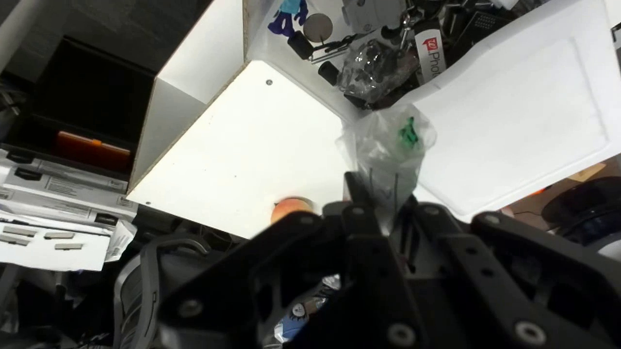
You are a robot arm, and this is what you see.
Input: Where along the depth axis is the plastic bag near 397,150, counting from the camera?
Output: about 0.147 metres
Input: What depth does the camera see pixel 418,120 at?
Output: about 0.152 metres
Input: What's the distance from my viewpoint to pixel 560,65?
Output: about 0.234 metres
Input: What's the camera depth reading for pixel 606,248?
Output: about 0.803 metres
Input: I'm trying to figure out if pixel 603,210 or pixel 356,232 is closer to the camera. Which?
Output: pixel 356,232
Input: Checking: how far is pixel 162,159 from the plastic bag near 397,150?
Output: about 0.428 metres
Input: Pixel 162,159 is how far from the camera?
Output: about 0.498 metres
